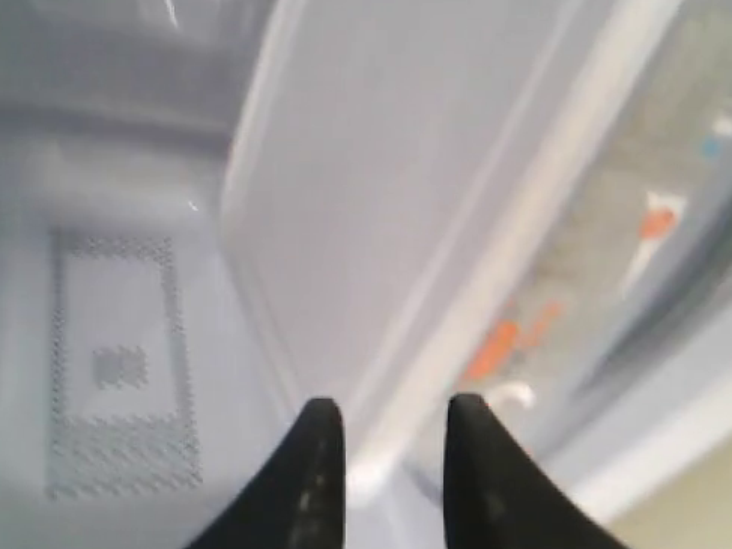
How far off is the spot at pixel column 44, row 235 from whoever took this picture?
32.6cm
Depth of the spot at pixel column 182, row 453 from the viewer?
27.4cm
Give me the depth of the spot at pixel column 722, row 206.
16.3cm
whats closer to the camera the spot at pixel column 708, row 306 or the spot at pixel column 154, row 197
The spot at pixel column 708, row 306
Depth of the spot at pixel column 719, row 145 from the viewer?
16.1cm
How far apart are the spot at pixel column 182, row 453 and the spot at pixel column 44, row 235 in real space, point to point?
12.0cm
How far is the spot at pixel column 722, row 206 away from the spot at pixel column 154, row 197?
27.4cm
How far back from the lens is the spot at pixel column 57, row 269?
31.5cm
